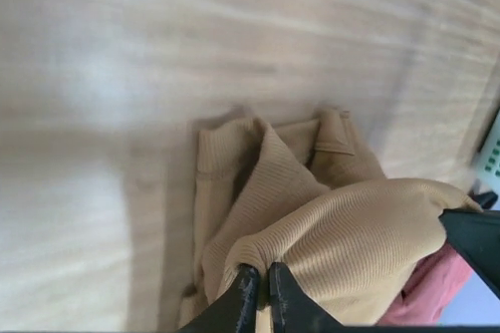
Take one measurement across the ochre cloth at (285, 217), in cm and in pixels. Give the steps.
Physical size ≈ 13.0 cm
Edges: (194, 217), (437, 217)
Size in the image = 437 − 194 = 243 px
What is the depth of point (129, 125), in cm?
15.1
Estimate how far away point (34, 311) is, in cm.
16.1
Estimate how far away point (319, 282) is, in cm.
16.1
